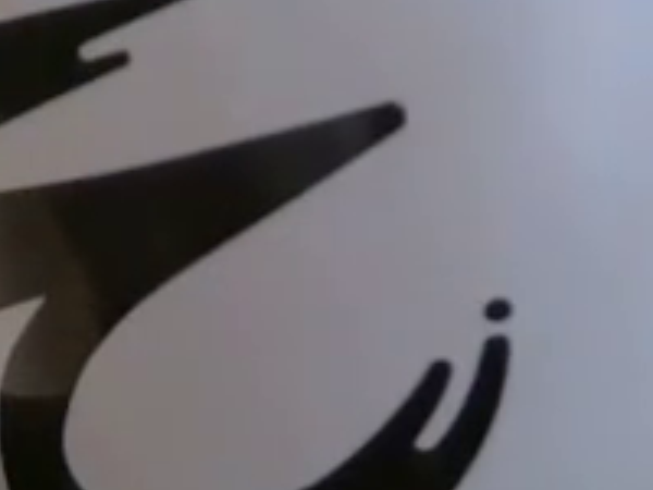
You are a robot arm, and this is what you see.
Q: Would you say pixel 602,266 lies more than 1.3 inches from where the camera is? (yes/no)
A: yes
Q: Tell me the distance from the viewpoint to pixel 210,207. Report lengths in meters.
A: around 0.062 meters
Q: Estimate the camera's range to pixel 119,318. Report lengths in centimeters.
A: around 6.5 centimeters
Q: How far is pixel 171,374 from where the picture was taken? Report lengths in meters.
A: around 0.066 meters
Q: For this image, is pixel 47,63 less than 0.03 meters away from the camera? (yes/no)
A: no
